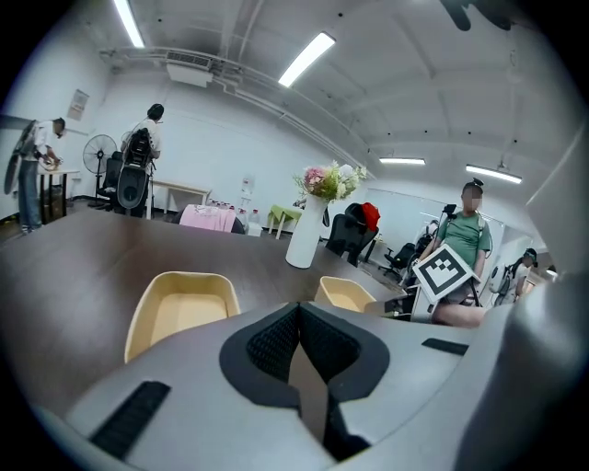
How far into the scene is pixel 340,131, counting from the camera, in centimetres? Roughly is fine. 332 cm
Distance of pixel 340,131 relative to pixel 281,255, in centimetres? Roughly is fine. 433 cm
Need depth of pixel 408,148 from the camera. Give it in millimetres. 2875 mm
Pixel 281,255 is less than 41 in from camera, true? yep
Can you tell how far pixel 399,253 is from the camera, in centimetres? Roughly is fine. 302 cm
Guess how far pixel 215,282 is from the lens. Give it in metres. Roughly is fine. 0.20 m
